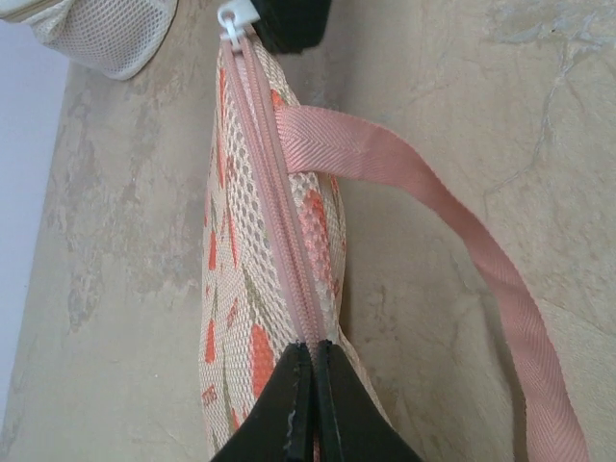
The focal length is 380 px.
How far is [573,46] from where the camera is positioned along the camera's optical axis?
167mm

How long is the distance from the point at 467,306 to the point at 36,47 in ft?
2.374

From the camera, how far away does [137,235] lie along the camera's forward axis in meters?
0.369

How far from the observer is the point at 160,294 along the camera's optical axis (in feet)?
1.068

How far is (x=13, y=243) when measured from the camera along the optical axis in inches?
20.70

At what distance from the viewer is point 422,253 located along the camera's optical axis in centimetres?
19.1

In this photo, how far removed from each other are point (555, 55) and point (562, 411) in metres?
0.153

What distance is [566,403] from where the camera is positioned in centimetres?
14.4

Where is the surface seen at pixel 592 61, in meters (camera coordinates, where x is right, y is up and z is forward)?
(0.123, 0.074, 0.161)

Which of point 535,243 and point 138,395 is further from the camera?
point 138,395

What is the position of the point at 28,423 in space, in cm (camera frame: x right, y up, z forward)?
(-33.1, -22.6, 43.9)

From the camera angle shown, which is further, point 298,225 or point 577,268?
point 577,268

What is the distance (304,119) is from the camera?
119mm

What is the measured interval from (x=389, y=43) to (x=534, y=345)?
18.3 cm

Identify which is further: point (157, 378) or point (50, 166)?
point (50, 166)

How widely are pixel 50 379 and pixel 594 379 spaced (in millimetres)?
508

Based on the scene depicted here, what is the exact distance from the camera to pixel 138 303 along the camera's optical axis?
1.129ft
